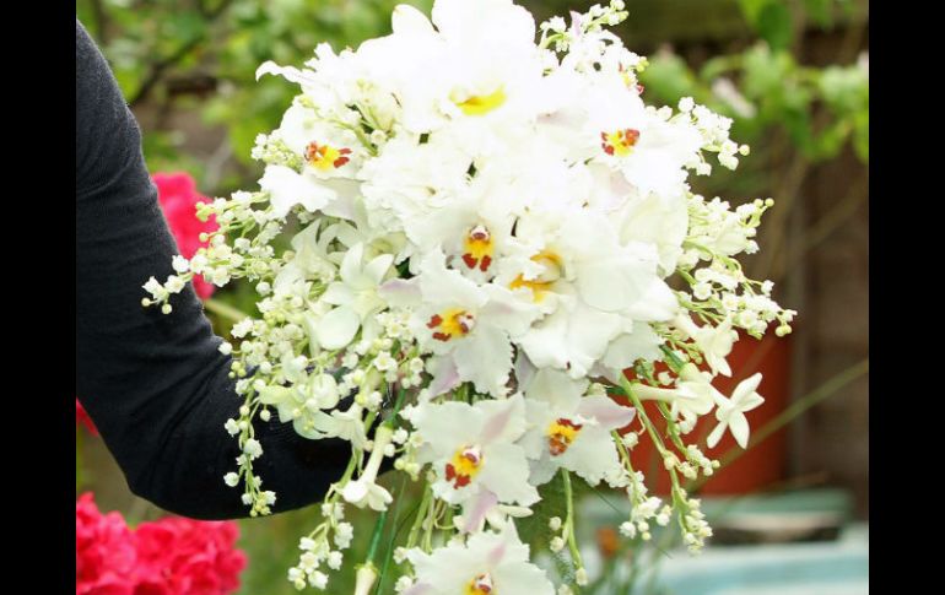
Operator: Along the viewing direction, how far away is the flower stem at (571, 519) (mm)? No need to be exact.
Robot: Relative to the camera, the flower stem at (571, 519) sits at a depth of 999 millimeters.
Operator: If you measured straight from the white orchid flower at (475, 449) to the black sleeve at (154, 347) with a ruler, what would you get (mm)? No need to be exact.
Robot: Measured in 3D, the distance from the white orchid flower at (475, 449) to the black sleeve at (154, 347) is 284 millimeters.
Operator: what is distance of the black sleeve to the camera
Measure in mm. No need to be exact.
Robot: In this image, the depth of the black sleeve is roughly 1176 millimeters.
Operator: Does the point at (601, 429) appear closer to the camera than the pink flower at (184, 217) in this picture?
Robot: Yes.
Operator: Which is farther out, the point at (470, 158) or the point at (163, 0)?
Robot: Of the point at (470, 158) and the point at (163, 0), the more remote from the camera is the point at (163, 0).
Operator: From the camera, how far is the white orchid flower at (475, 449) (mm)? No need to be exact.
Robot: From where the picture was taken, the white orchid flower at (475, 449) is about 975 millimeters away.
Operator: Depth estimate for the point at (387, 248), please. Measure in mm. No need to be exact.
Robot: Seen from the camera, the point at (387, 248) lies at a depth of 1021 millimeters.
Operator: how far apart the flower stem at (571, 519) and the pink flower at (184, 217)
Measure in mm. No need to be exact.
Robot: Taking depth into account, the flower stem at (571, 519) and the pink flower at (184, 217) are 693 millimeters apart.
